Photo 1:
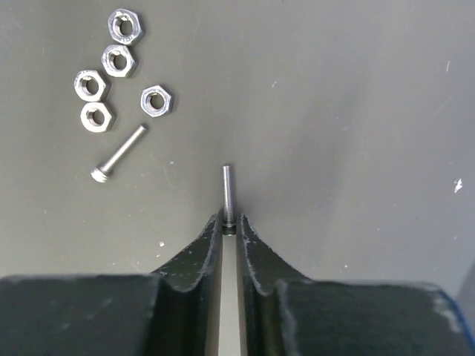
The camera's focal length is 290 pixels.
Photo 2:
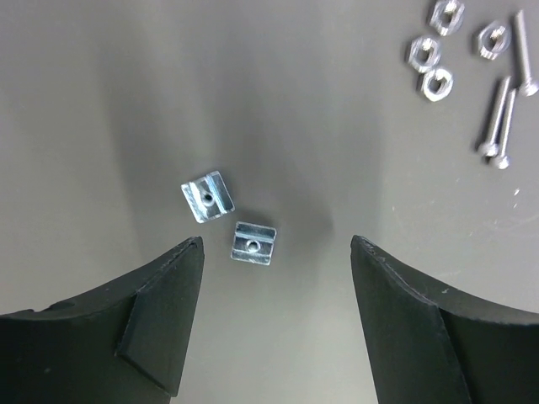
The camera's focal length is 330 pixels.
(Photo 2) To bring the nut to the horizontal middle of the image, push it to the left.
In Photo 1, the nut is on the left.
